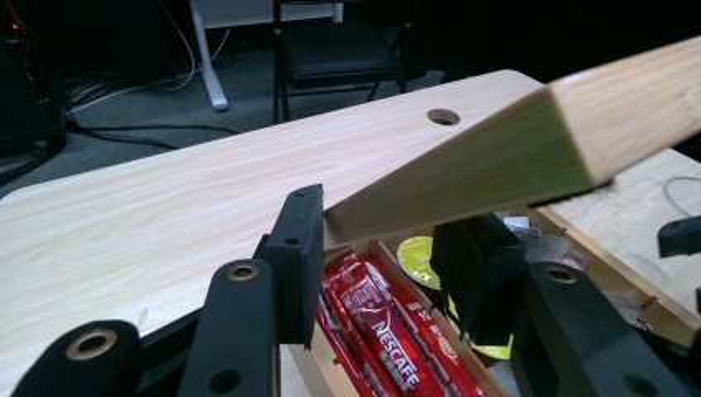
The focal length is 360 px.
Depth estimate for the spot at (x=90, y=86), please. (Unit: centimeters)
177.3 cm.
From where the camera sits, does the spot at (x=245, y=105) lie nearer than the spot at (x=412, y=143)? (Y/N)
N.
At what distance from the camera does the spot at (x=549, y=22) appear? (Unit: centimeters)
112.0 cm.
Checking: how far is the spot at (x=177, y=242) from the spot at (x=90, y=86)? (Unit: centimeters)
191.8 cm.
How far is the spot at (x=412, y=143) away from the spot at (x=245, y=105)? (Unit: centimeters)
145.7 cm.
